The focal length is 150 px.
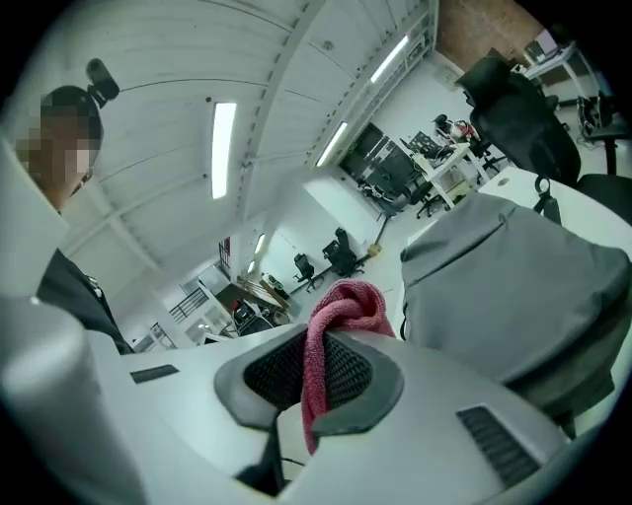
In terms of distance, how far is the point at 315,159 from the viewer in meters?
3.67

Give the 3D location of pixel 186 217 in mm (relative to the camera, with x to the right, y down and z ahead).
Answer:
(-2144, -564, 2069)

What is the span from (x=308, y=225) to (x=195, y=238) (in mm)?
2772

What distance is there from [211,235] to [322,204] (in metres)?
2.65

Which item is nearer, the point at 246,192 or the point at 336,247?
the point at 246,192

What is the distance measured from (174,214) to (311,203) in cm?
288.5

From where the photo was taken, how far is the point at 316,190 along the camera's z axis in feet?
12.20

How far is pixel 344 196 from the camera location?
4218mm

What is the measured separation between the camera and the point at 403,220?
345.6 centimetres

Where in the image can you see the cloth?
(341, 306)

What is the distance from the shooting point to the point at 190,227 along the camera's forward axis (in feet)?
7.61

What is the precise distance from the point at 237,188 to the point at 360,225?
10.056 feet

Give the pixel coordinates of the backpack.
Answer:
(513, 287)

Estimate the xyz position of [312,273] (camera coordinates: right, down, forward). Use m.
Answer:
(0.002, 0.711, 4.546)

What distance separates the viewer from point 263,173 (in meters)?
2.85

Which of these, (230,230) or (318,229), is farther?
(318,229)

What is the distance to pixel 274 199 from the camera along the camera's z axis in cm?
416.8

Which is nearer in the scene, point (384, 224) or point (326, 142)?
point (326, 142)

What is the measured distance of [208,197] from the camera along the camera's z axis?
7.236 feet
